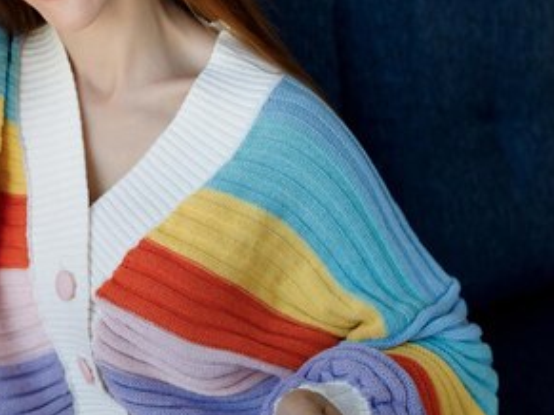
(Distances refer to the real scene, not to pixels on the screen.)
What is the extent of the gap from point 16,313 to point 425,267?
422mm

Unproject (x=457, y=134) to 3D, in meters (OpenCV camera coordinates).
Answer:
(0.27, -0.11, 1.83)

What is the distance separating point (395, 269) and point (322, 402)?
0.72 ft

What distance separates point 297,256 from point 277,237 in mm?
29

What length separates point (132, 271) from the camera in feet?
3.81

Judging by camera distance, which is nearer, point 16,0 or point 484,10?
point 16,0

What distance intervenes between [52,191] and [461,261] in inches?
31.1

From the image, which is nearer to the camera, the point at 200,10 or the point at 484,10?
the point at 200,10

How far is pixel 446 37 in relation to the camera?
1.80m

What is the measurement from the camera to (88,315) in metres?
1.20

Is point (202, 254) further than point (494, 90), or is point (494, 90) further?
point (494, 90)

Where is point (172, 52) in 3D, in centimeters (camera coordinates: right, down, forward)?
(-11, -17, 130)

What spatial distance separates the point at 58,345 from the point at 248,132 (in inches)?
11.7

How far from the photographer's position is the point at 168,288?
1161 mm

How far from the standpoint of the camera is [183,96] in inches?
49.8

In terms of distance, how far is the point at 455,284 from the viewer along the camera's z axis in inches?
48.2

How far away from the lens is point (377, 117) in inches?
69.7

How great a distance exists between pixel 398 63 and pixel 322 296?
2.16 ft

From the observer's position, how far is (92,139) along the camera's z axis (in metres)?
1.28

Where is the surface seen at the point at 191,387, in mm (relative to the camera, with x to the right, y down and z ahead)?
(-86, 179, 1207)

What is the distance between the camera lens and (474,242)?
184 centimetres
